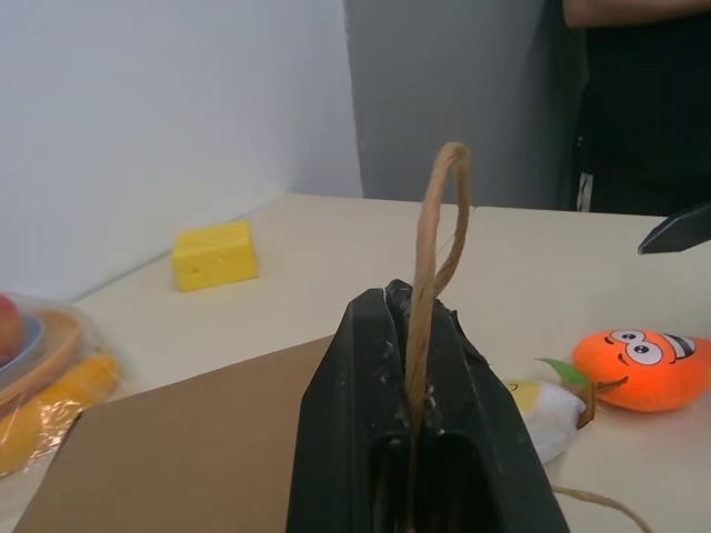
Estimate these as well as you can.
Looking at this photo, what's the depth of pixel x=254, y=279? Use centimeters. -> Close to 56.8 cm.
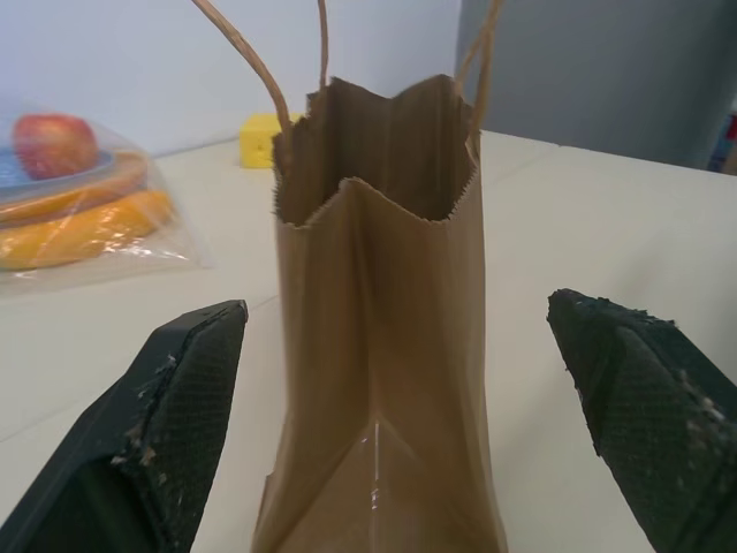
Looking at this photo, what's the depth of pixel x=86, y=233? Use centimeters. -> Close to 36.8 cm.
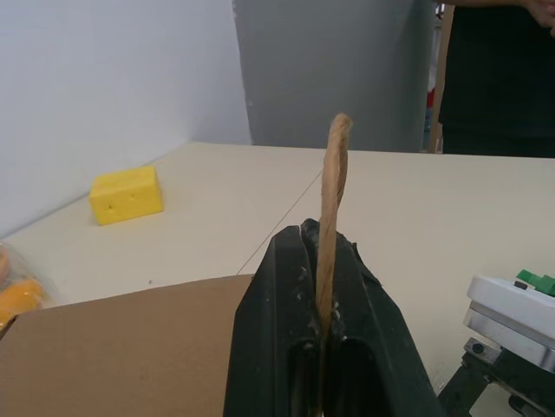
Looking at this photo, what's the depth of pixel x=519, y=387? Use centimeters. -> Close to 15.7 cm.
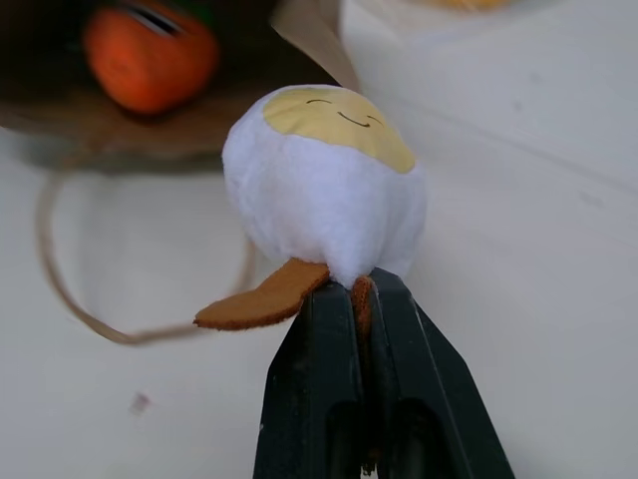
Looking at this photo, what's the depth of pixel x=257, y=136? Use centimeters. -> Close to 11.5 cm.
